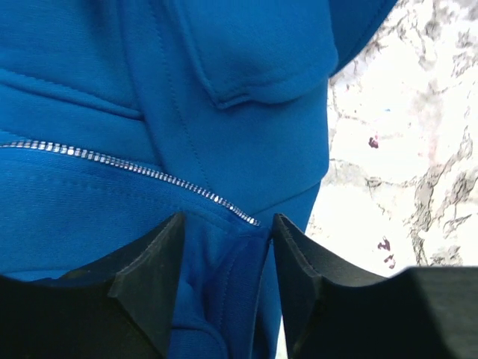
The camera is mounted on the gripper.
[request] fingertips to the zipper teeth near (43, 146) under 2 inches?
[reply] No.
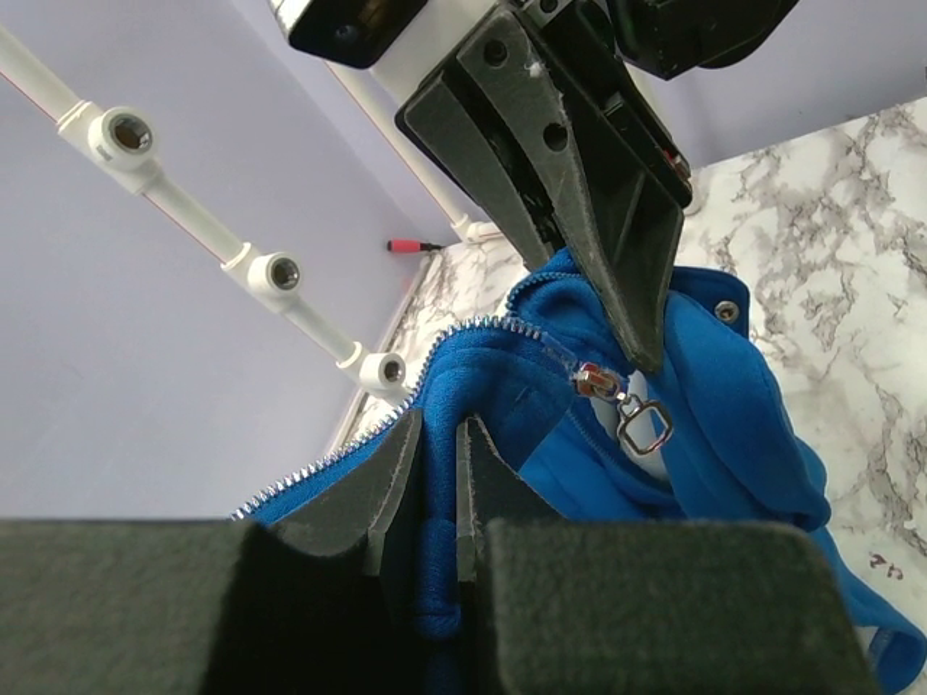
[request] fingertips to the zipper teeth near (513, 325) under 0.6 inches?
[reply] No.
